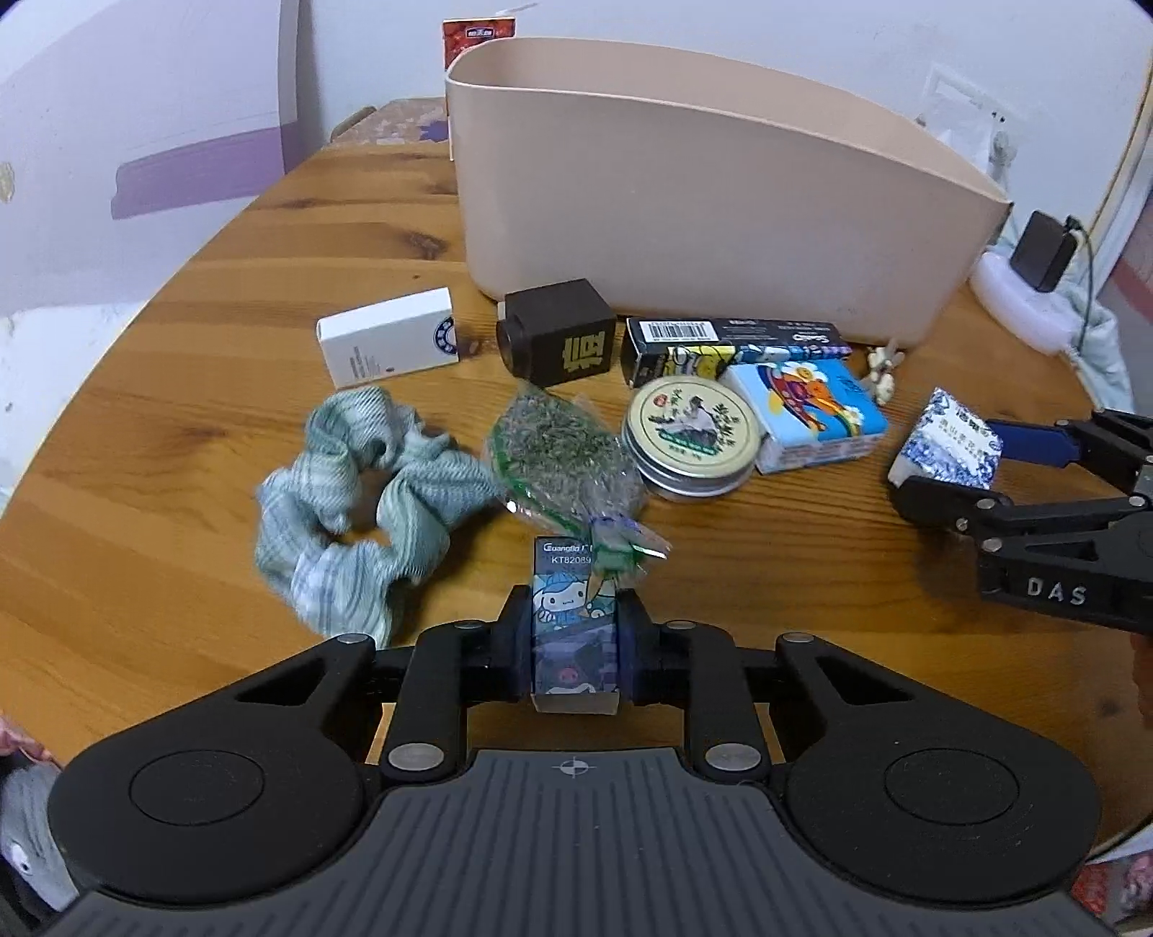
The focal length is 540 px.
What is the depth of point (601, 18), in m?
0.451
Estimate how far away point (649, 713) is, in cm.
15.3
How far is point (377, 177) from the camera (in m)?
0.372
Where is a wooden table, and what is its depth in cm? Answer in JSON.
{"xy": [217, 303], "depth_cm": 26.4}
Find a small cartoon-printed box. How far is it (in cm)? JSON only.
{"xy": [575, 635], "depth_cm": 12.1}
